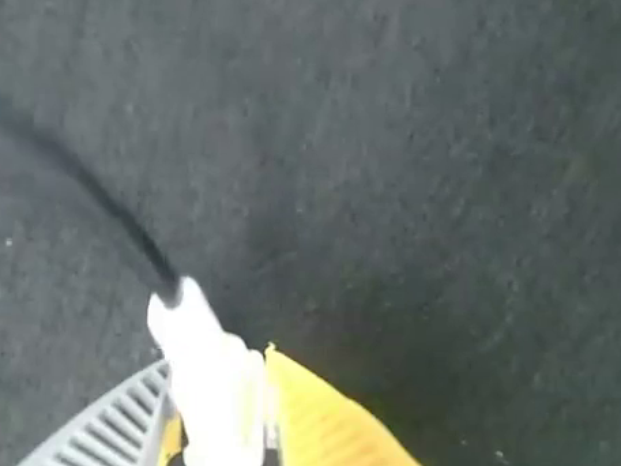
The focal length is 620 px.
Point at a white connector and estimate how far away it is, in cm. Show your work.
Location: (217, 375)
Edge pixels: (171, 388), (263, 364)
Size in pixels = sqrt((263 - 171)^2 + (388 - 364)^2) = 95 px
True size: about 1.8 cm
Distance from the camera = focal length * true size / size in pixels = 620 * 1.8 / 95 = 11.7 cm
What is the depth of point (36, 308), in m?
0.11
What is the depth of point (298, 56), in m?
0.10
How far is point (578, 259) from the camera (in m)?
0.11
